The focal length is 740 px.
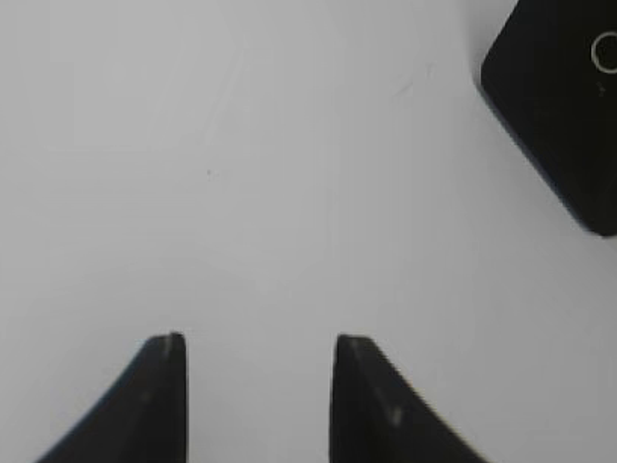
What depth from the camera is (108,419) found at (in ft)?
0.294

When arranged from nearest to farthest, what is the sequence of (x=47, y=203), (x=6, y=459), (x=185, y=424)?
(x=185, y=424) < (x=6, y=459) < (x=47, y=203)

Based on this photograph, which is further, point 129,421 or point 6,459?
point 6,459

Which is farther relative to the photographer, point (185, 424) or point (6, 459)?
point (6, 459)

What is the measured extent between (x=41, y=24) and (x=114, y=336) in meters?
0.266

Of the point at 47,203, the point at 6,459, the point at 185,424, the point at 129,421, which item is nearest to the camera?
the point at 129,421

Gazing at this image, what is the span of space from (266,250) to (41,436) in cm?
15.0

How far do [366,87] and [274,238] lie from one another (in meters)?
0.146

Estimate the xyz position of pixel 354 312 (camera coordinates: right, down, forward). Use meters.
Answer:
(0.024, 0.042, 0.393)

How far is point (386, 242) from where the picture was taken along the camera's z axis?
1.391 feet

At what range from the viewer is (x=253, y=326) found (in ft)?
1.251

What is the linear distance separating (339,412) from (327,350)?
0.270 m

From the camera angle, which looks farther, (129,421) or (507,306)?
(507,306)

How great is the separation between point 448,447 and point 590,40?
0.382 m

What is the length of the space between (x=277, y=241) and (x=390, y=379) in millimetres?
315

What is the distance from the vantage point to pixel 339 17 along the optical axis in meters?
0.552

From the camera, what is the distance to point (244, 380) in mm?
363

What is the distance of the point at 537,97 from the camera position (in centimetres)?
46.4

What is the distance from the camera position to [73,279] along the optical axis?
38.7cm

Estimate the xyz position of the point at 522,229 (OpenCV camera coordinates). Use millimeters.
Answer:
(122, -2, 440)

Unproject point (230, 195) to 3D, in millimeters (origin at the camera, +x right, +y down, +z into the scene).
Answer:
(-46, -21, 434)

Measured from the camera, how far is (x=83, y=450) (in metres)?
0.083

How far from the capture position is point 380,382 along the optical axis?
102 mm
